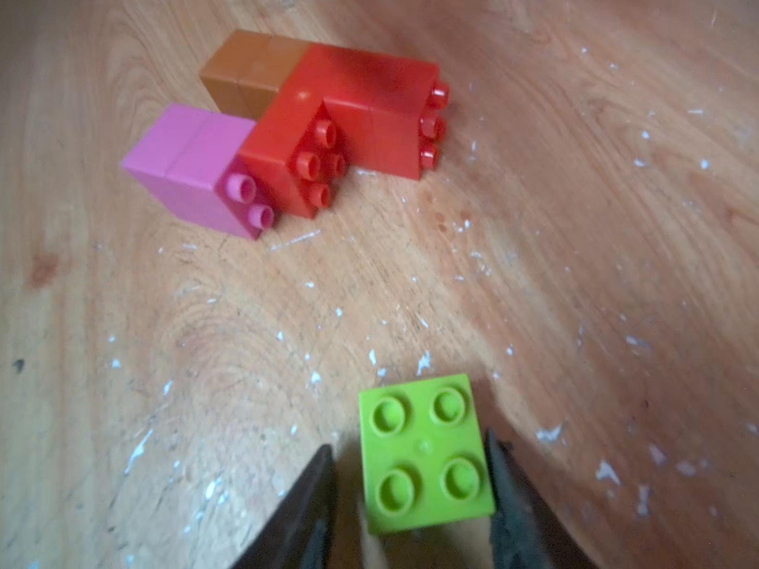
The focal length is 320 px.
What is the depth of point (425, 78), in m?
0.125
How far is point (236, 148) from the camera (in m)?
0.113
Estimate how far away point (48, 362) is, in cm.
11.7
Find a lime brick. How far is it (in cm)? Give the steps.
Location: (427, 484)
Opposite edges: (362, 464), (482, 443)
Span in pixels = sqrt((482 - 362)^2 + (464 - 443)^2) = 122 px
Physical span: about 3.2 cm
Distance = focal length * physical span / span in pixels = 320 * 3.2 / 122 = 8.4 cm
